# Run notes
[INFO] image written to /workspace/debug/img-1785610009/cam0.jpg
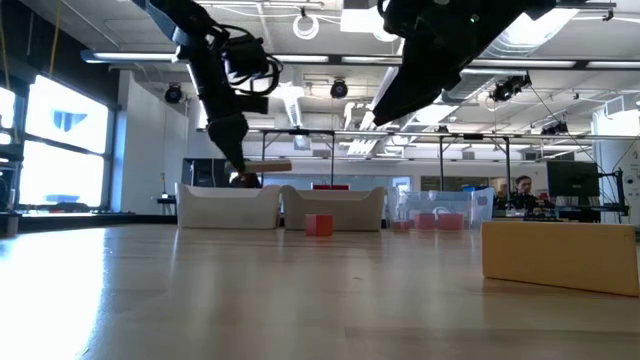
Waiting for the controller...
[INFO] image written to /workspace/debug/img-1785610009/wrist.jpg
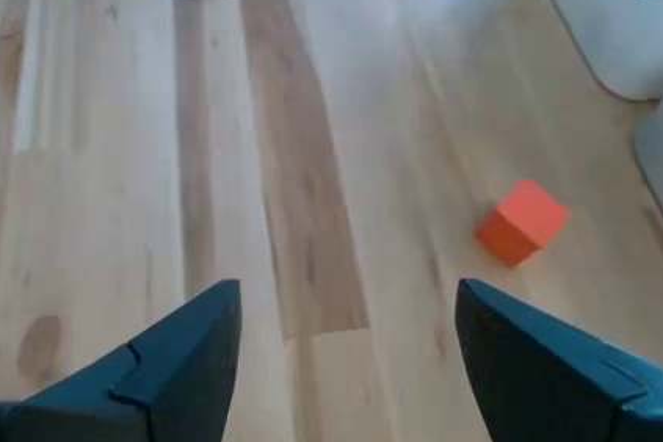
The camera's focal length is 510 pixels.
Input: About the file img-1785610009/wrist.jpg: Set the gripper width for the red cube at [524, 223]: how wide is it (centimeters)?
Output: 4.2
